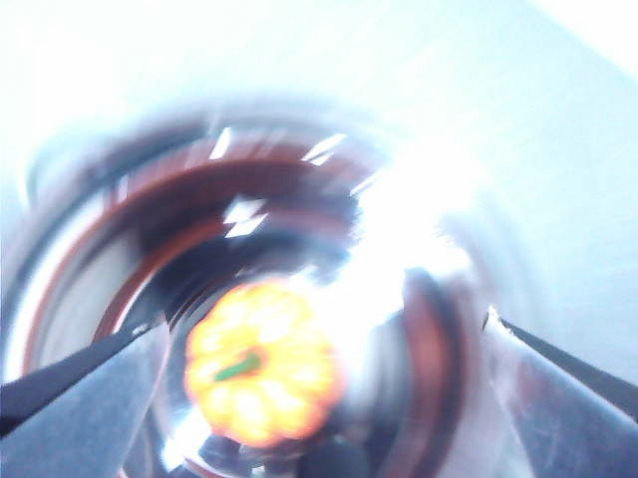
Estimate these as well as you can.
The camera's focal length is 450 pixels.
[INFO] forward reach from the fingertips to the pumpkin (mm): 71
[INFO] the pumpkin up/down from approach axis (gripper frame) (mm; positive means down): 76
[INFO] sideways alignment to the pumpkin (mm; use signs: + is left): 32
